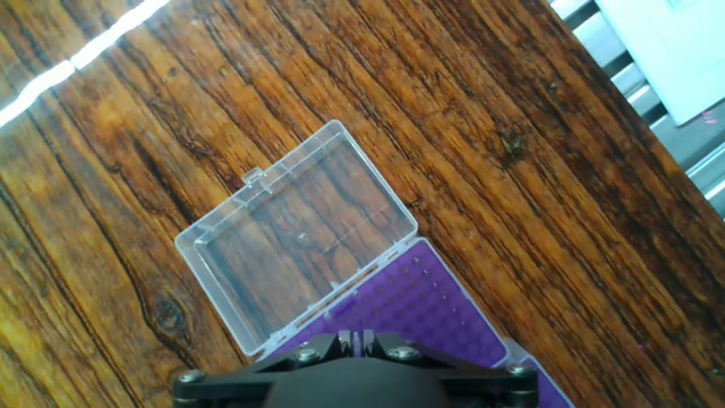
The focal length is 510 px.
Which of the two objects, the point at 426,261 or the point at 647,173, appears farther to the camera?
the point at 647,173

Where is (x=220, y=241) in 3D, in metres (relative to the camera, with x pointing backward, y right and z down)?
(-0.334, -0.095, 0.028)

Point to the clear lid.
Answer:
[297, 232]

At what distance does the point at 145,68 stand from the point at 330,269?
17.9cm

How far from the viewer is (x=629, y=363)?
330 millimetres

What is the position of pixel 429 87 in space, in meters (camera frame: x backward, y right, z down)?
(-0.335, 0.042, -0.073)

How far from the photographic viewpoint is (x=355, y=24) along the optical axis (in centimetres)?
33.6

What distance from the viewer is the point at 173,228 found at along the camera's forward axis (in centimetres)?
33.7

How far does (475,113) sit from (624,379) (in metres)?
0.196

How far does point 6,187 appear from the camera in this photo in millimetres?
337

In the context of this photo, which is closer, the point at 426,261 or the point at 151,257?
the point at 426,261

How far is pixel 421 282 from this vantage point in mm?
289

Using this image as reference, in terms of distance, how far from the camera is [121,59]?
338 mm

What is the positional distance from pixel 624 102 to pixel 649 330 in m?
0.147

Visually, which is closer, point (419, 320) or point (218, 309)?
point (419, 320)

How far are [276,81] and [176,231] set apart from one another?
0.119m

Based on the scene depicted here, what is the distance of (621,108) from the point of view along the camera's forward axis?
0.332 meters

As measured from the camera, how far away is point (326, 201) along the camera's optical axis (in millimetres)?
334
